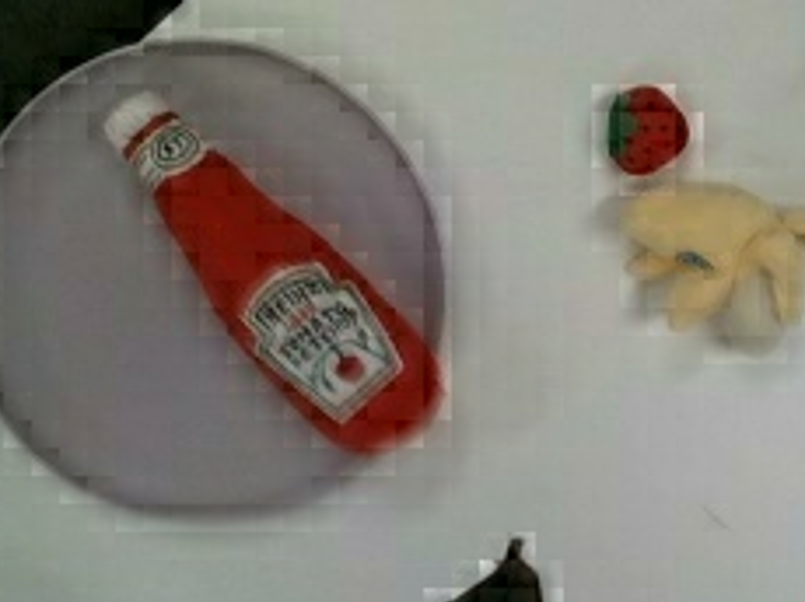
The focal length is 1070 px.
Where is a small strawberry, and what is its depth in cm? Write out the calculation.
Position in the image: (645, 127)
Endpoints: (647, 85), (647, 176)
Apparent size = 176 - 85 = 91 px
Physical size: about 4.6 cm
Distance from the camera = focal length * physical size / apparent size = 1070 * 4.6 / 91 = 54.1 cm
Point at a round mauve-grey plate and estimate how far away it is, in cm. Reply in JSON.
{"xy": [54, 383], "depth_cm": 53.8}
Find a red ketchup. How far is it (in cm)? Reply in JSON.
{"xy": [274, 313], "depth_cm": 49.2}
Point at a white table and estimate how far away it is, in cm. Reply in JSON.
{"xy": [701, 435], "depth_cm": 56.0}
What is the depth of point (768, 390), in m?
0.562
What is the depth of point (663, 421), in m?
0.559
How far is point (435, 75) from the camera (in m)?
0.561
